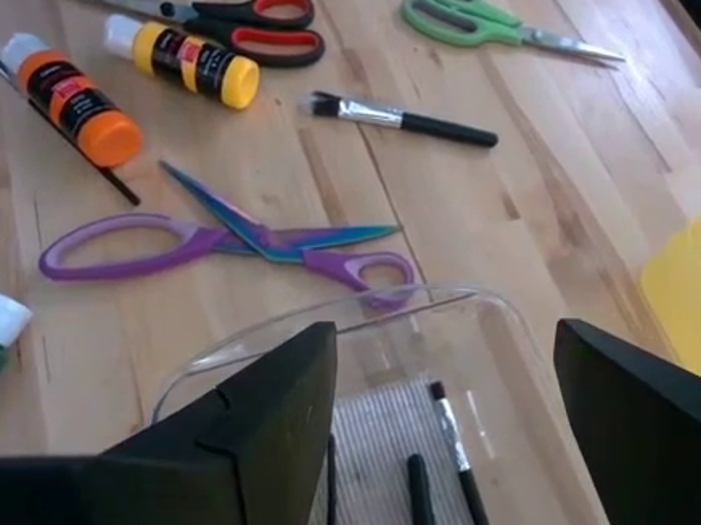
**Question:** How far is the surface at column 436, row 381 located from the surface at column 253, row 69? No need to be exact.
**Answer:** 237 millimetres

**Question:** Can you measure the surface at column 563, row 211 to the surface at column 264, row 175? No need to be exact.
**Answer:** 212 millimetres

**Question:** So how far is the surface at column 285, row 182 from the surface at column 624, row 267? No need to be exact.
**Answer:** 244 millimetres

